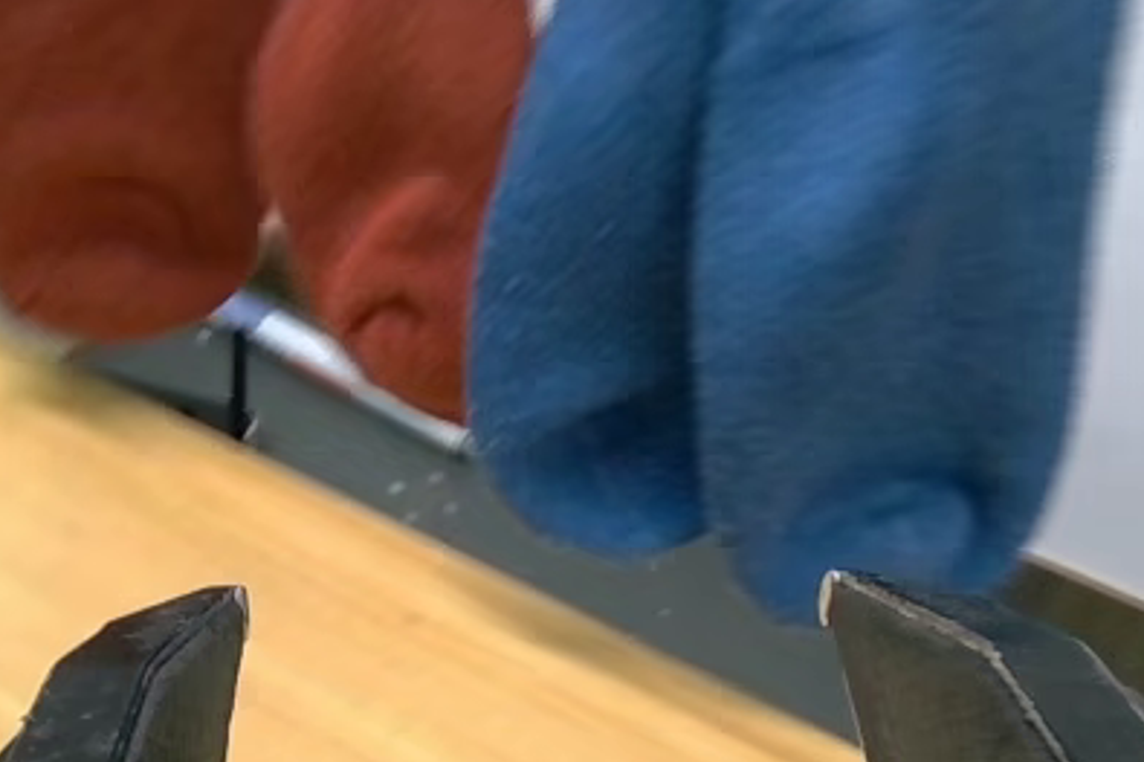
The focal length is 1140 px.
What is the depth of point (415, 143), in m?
0.245
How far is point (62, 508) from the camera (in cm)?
31.1
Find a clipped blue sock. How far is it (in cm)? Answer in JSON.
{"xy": [910, 94], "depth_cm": 19.3}
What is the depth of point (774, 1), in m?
0.194
